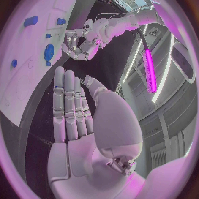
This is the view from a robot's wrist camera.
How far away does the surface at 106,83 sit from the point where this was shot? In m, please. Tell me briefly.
The range from the camera to the surface at 106,83 is 1.22m.
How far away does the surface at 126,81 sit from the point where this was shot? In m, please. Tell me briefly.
The range from the camera to the surface at 126,81 is 2.79m.
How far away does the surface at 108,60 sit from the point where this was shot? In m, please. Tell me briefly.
The range from the camera to the surface at 108,60 is 0.91m.
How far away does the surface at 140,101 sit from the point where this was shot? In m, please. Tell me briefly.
The range from the camera to the surface at 140,101 is 2.18m.
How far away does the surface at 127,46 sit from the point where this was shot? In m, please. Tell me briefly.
The range from the camera to the surface at 127,46 is 0.83m.
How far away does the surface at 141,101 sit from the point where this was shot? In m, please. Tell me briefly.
The range from the camera to the surface at 141,101 is 2.11m.
